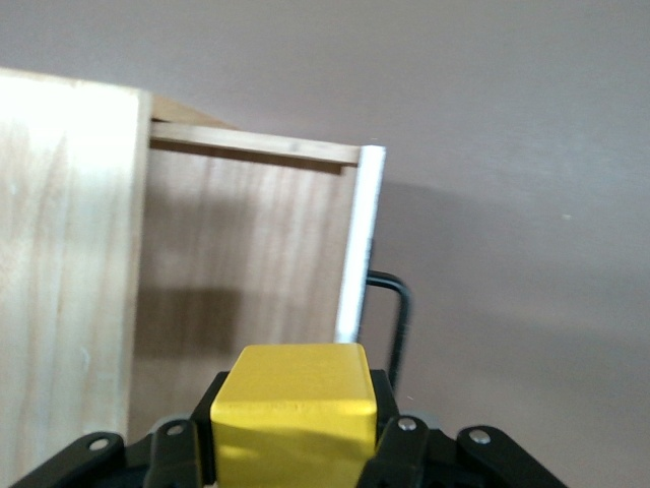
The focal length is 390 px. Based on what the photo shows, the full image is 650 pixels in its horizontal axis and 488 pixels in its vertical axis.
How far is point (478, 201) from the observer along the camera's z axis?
0.375 metres

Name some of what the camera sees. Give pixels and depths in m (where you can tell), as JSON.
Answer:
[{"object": "black wire handle", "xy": [400, 315]}, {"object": "yellow block", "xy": [295, 390], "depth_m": 0.123}, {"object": "tray", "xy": [245, 255], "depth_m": 0.268}]

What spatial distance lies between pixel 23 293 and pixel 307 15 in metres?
0.316

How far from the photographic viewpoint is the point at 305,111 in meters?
0.373

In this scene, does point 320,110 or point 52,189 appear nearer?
point 52,189

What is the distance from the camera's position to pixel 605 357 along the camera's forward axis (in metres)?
0.388

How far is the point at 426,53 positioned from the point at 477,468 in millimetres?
351

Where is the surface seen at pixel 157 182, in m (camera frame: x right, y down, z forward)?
(-0.113, -0.042, 0.261)

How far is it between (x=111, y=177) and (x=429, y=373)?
1.134 feet

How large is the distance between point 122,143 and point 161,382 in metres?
0.182

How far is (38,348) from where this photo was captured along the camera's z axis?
0.676 feet

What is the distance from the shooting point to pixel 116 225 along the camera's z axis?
0.628 ft

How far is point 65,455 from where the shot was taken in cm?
10.1

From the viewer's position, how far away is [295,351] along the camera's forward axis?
0.503ft

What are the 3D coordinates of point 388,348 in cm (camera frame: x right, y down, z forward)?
(6.3, 10.6, 40.5)

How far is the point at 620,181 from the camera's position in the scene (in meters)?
0.361

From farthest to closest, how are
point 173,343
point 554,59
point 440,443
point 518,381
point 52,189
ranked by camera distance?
point 518,381, point 554,59, point 173,343, point 52,189, point 440,443

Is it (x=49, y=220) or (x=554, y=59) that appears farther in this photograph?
(x=554, y=59)
